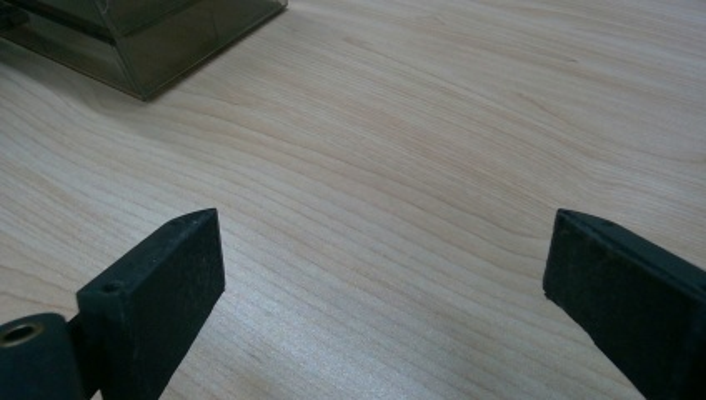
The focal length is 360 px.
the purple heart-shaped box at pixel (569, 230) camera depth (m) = Not in this picture.
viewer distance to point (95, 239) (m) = 0.14
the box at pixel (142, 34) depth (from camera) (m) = 0.18
